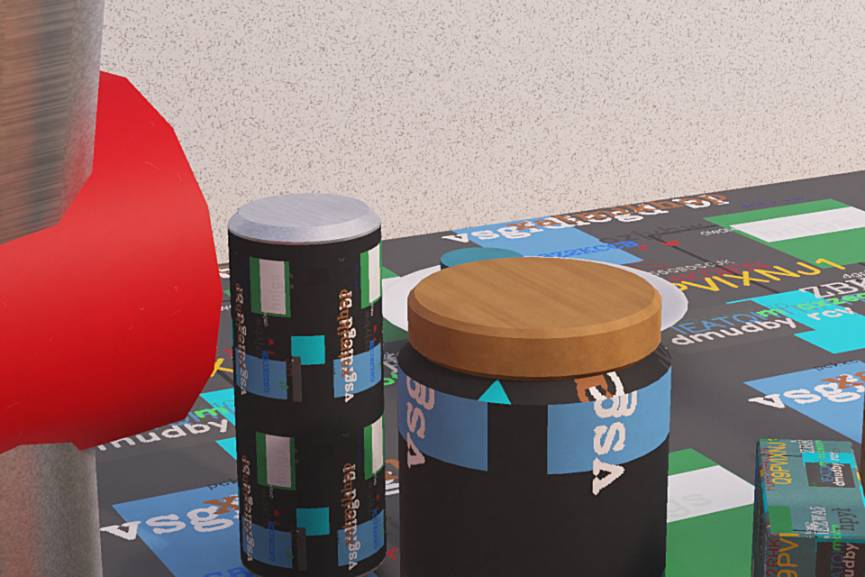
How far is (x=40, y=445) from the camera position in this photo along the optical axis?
1.712 ft

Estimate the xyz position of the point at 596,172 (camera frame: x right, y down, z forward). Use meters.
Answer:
(0.104, -0.073, 1.305)

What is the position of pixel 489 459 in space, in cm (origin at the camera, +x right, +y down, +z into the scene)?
(1.6, 4.7, 56.7)

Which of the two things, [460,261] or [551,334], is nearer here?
[551,334]

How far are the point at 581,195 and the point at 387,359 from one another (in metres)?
0.369

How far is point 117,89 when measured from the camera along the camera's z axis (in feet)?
1.775

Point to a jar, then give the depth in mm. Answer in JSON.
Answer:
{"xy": [533, 422], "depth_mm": 561}

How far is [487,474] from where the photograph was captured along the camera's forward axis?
0.569m

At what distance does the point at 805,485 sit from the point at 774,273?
0.514 metres

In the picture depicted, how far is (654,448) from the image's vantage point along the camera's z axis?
0.583 metres

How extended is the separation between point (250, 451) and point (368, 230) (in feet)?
0.293

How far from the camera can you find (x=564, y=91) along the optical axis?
1.278m

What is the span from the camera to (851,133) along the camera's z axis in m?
1.390

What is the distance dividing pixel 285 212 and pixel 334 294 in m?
0.036

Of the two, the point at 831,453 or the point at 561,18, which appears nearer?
the point at 831,453

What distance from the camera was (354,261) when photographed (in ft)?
2.283

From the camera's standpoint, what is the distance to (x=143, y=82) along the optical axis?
1.152m

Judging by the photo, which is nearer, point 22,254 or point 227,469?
point 22,254
